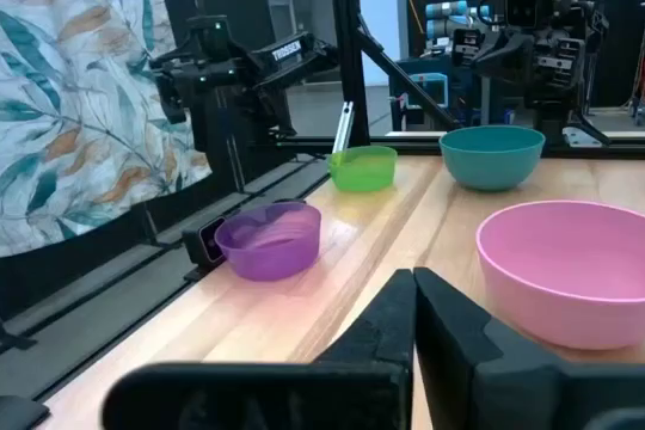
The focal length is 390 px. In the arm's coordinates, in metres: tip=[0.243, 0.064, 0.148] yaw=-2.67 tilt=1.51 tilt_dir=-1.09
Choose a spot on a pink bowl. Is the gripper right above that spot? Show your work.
Pink bowl: at (591, 269)
Where the gripper would land: below the picture
Offset right in the picture ≈ 0.171 m
Offset up in the picture ≈ 0.201 m
Picture right, in the arm's axes = (cos(yaw), sin(yaw)) = (cos(-2.67), sin(-2.67)) = (-0.891, -0.454)
Picture up, in the arm's axes = (-sin(yaw), cos(yaw)) = (0.454, -0.891)
Move = offset right × picture right + offset up × picture up = 0.171 × (-0.891, -0.454) + 0.201 × (0.454, -0.891) = (-0.061, -0.257) m
Goal = tip + move = (0.243, 0.064) + (-0.061, -0.257) = (0.182, -0.193) m
Distance to move = √((-0.061)² + (-0.257)²) = 0.264 m
Lined up (within 0.02 m)? 0.264 ≥ 0.02, so no
